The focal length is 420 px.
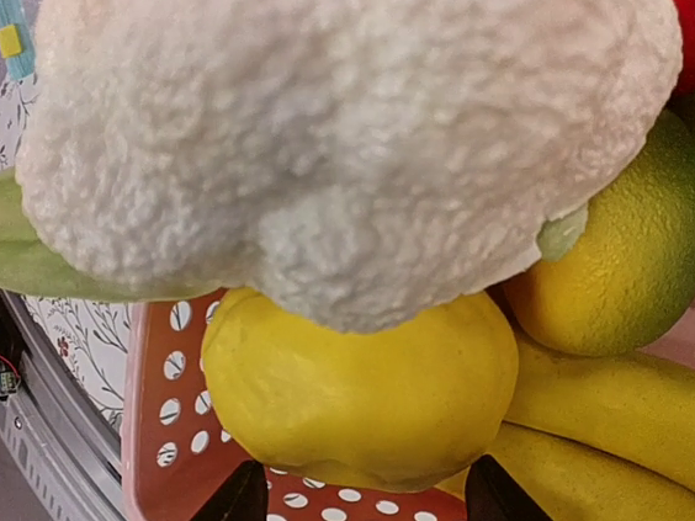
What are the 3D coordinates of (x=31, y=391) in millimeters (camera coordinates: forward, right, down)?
(251, -245, 100)

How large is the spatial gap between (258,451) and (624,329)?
0.283 feet

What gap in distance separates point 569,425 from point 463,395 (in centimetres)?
5.6

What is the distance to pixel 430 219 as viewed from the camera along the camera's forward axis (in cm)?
5.1

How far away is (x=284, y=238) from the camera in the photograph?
5.2 centimetres

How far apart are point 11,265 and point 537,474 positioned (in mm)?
147

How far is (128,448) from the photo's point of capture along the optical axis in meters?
0.101

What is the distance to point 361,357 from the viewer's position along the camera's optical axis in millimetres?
76

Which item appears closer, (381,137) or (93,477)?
(381,137)

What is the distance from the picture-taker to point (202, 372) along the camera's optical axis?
123 millimetres

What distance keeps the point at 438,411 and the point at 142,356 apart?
0.077m

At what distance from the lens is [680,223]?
6.9 centimetres

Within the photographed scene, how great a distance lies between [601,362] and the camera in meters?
0.104

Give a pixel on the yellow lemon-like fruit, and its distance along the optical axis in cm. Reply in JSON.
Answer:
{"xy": [359, 382], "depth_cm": 7.5}

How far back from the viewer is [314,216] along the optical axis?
50 millimetres

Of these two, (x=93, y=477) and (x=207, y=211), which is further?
(x=93, y=477)

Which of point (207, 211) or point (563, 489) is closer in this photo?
point (207, 211)

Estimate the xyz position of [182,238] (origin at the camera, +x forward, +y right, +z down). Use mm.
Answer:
(51, -21, -3)
